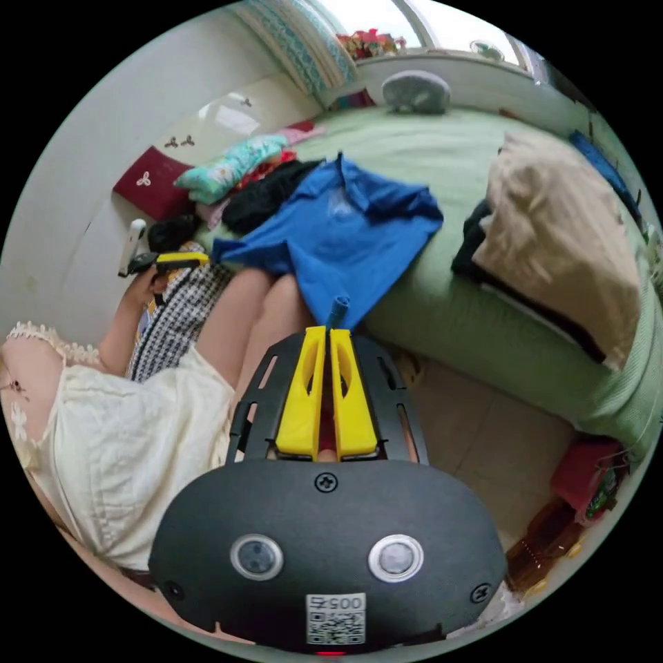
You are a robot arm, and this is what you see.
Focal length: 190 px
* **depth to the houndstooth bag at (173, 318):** 61.3 centimeters.
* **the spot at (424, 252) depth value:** 25.9 centimeters.
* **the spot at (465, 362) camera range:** 25.5 centimeters.
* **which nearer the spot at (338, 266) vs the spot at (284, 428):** The spot at (284, 428).
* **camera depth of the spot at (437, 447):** 51.1 centimeters.
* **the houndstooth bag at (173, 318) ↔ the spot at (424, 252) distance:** 86.3 centimeters.
